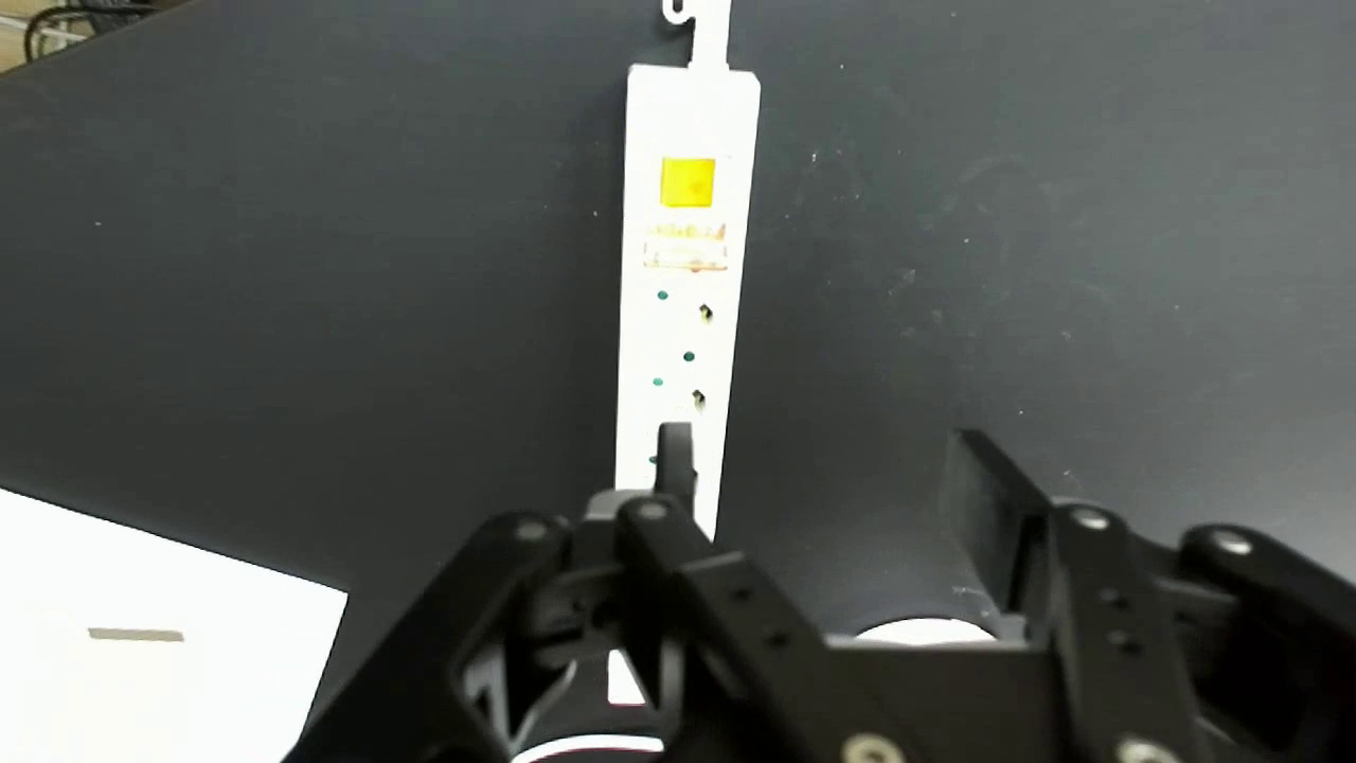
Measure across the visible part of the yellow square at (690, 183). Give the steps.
Real span ~ 2.2 cm
Edges: (661, 183), (713, 183)
Span in the image = 713 - 661 = 52 px
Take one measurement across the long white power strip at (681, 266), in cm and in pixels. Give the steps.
Real span ~ 5.2 cm
Edges: (622, 262), (741, 270)
Span in the image = sqrt((741 - 622)**2 + (270 - 262)**2) = 119 px
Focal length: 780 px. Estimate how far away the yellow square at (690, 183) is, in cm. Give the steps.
Distance = focal length * real span / span in the image = 780 * 2.2 / 52 = 33.0 cm
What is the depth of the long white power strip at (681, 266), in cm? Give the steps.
Distance = focal length * real span / span in the image = 780 * 5.2 / 119 = 34.1 cm
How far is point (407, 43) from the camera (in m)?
0.311
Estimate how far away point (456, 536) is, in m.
0.420
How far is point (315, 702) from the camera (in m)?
0.469
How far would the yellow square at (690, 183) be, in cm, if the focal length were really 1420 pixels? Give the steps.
Distance = focal length * real span / span in the image = 1420 * 2.2 / 52 = 60.1 cm
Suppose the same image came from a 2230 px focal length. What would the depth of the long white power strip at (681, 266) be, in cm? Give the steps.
Distance = focal length * real span / span in the image = 2230 * 5.2 / 119 = 97.4 cm
